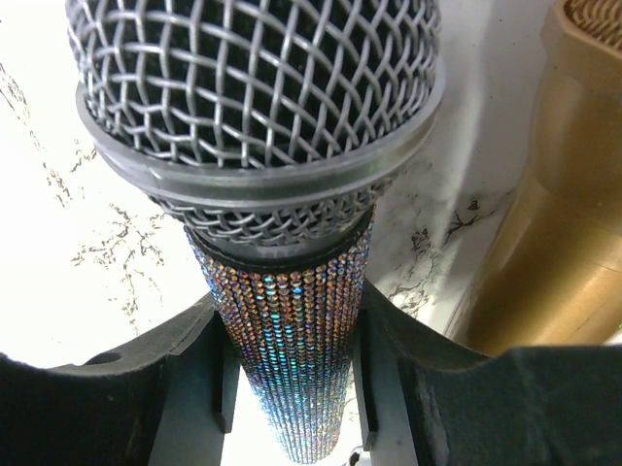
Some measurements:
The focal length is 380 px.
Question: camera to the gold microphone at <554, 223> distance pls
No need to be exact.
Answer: 7 centimetres.

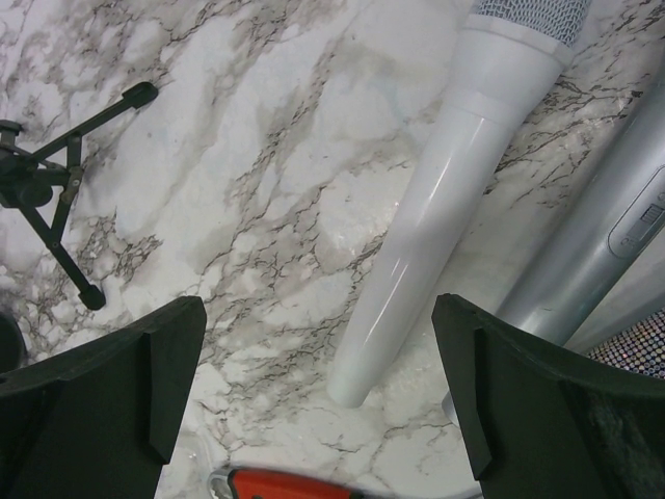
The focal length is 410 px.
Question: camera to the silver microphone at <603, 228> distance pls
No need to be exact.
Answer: 16 centimetres.

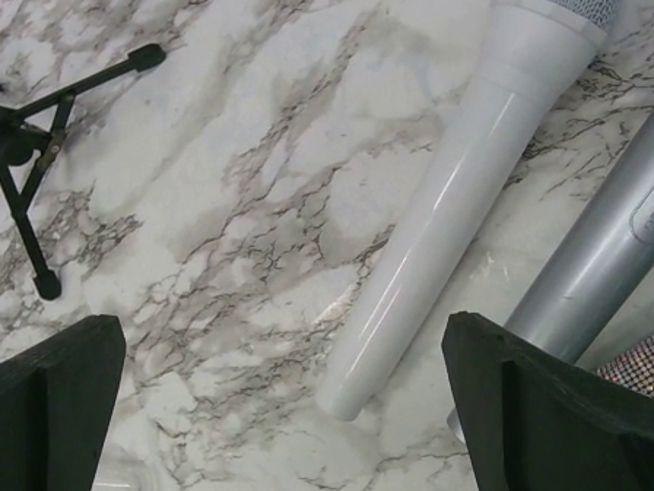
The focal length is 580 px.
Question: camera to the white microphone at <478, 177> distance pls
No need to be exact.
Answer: 24 centimetres.

